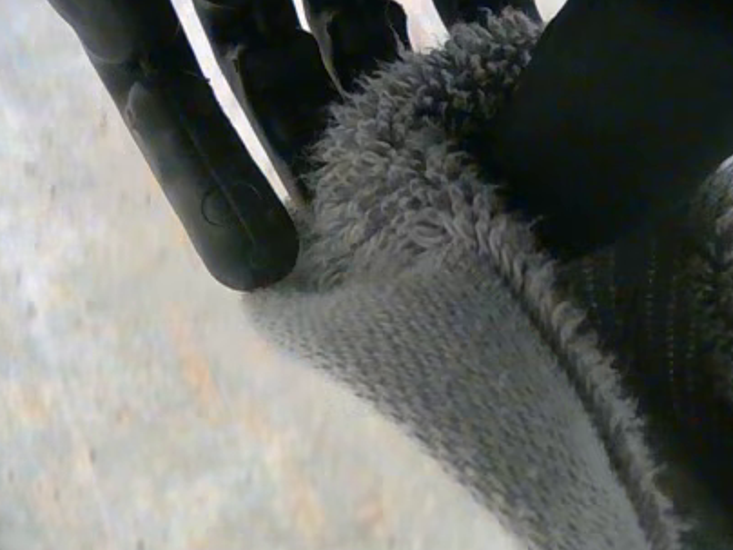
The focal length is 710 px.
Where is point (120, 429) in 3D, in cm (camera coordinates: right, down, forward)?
(-22.3, 14.1, 67.6)

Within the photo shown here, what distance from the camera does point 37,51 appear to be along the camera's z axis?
2.574 feet

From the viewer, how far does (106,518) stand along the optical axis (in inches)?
25.83

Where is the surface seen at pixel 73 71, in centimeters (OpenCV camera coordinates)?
(-30.3, -21.2, 77.5)

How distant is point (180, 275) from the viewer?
70.9 centimetres

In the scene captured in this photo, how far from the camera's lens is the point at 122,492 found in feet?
2.168

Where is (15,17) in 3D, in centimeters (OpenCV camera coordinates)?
(-37.1, -27.4, 79.7)

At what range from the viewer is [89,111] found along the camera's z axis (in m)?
0.762

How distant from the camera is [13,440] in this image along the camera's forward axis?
0.681 metres

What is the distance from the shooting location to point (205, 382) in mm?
681

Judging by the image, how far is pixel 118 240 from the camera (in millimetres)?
724

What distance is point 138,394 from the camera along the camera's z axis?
2.239ft

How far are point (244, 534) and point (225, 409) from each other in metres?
0.112

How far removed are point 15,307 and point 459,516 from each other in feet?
1.519

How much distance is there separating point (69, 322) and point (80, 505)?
0.555ft

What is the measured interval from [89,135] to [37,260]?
0.449 feet

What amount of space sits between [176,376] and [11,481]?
0.554 ft

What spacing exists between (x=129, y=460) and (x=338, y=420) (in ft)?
0.626
